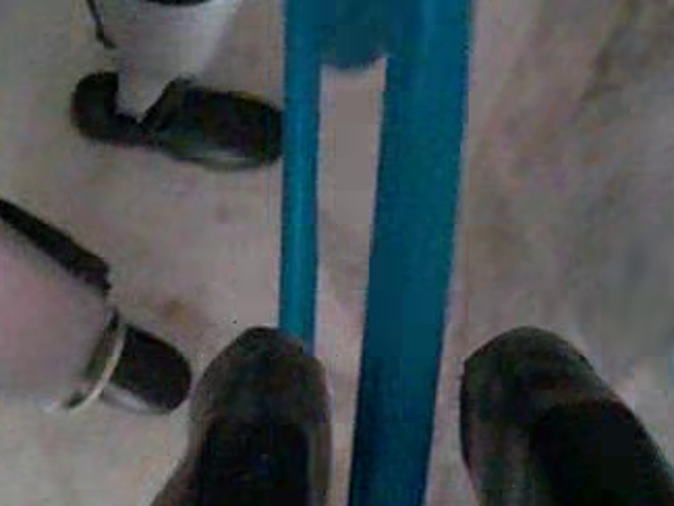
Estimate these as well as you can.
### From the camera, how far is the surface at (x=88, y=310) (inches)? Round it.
14 inches

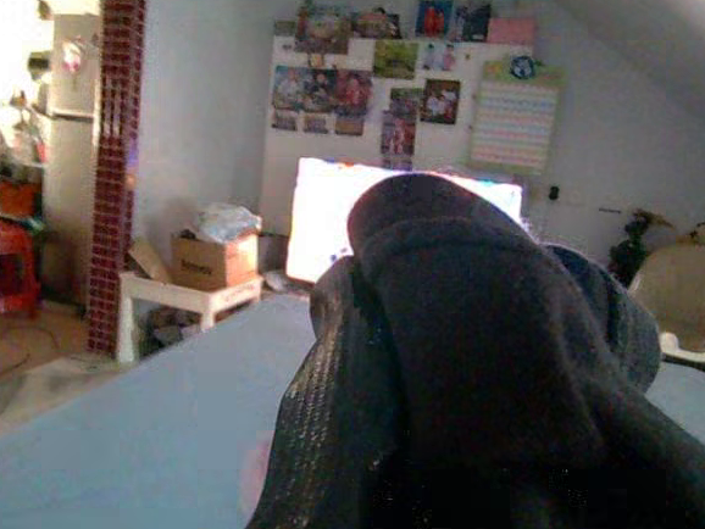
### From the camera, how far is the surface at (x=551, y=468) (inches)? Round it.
2 inches

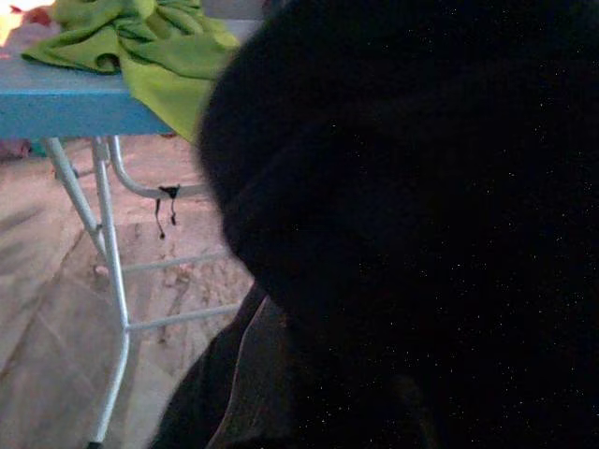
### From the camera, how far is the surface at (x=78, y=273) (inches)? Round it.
45 inches

